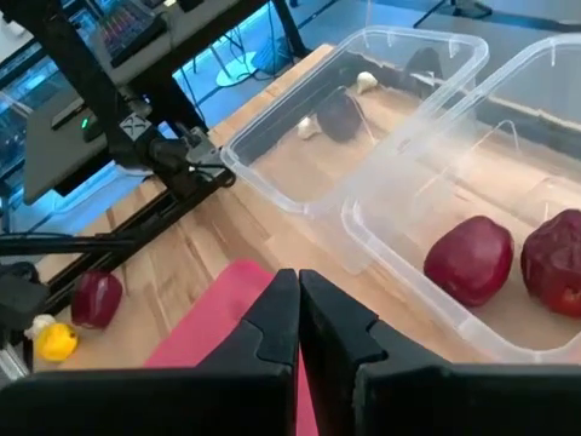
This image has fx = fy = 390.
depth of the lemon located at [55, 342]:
55.8 centimeters
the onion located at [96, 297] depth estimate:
55.3 centimeters
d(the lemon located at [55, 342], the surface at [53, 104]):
95.4 centimeters
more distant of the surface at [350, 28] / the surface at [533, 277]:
The surface at [350, 28]
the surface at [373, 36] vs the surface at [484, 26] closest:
The surface at [373, 36]
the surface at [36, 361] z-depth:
59.0 centimeters
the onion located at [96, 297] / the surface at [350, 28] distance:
269.4 centimeters
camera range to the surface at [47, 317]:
59.9 centimeters
